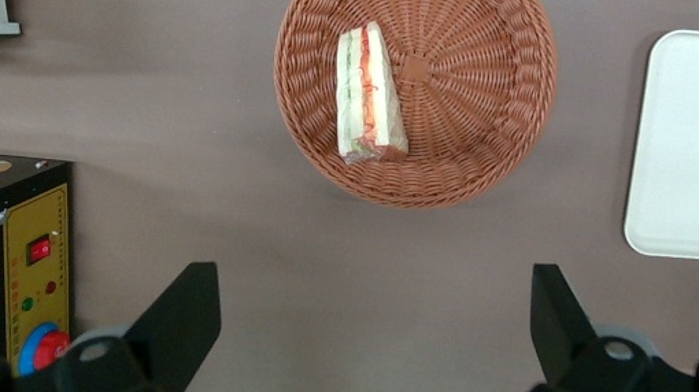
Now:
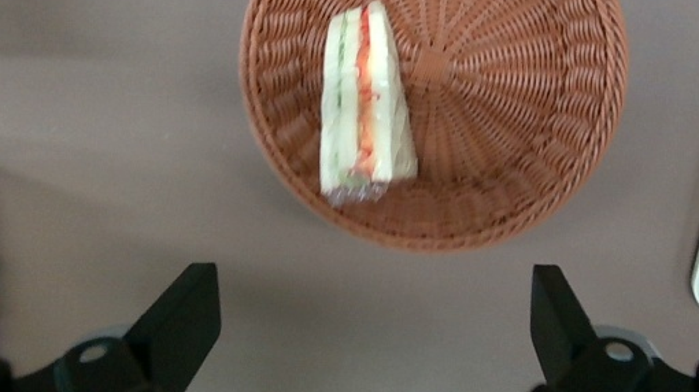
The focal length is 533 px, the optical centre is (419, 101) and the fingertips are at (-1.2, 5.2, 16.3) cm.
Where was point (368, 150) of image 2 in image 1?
[371, 125]
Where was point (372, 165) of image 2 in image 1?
[374, 134]
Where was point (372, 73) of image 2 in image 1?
[372, 72]
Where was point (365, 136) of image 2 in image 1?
[369, 115]
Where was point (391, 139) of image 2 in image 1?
[387, 117]
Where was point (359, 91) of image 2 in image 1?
[363, 85]
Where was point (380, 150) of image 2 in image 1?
[380, 124]
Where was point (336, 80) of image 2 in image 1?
[346, 78]
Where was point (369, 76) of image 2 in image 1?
[370, 74]
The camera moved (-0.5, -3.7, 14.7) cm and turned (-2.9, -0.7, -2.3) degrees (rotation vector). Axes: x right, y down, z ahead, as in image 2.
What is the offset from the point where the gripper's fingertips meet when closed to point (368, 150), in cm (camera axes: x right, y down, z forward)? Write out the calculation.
In image 1: (371, 125)
Lens distortion: small
Corrected for the turn = (371, 125) rotated by (2.9, 0.7, 2.3) degrees = (377, 96)
Shift in y = 96 − 150 = -54 px
Pixels from centre = 96 − 101 = -5 px
Depth = (focal length × move down − pixels from centre × move ahead) ÷ shift = (533 × (-3.7) − (-5) × 14.7) ÷ (-54) = (-1972.1 − (-73.5)) ÷ (-54) = -1898.6 ÷ (-54) = 35.2 cm
Right of the camera = (x − centre x) × depth ÷ focal length = (368 − 419) × 35.2 ÷ 533 = -3.4 cm
Down from the camera = (y − centre y) × depth ÷ focal length = (150 − 101) × 35.2 ÷ 533 = 3.2 cm
Offset = (right, down, depth) − fingertips = (-3.4, 3.2, 35.2) − (-1.2, 5.2, 16.3) = (-2.2, -2.0, 18.9) cm
Between the fingers? no
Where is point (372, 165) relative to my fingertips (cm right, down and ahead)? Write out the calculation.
In image 1: (374, 134)
Lens distortion: small
Corrected for the turn = (374, 134) rotated by (2.9, 0.7, 2.3) degrees = (380, 105)
Shift in y = 105 − 165 = -60 px
Pixels from centre = 105 − 101 = 4 px
Depth = (focal length × move down − pixels from centre × move ahead) ÷ shift = (533 × (-3.7) − 4 × 14.7) ÷ (-60) = (-1972.1 − 58.8) ÷ (-60) = -2030.9 ÷ (-60) = 33.8 cm
Right of the camera = (x − centre x) × depth ÷ focal length = (372 − 419) × 33.8 ÷ 533 = -3.0 cm
Down from the camera = (y − centre y) × depth ÷ focal length = (165 − 101) × 33.8 ÷ 533 = 4.1 cm
Offset = (right, down, depth) − fingertips = (-3.0, 4.1, 33.8) − (-1.2, 5.2, 16.3) = (-1.8, -1.1, 17.5) cm
Between the fingers? no
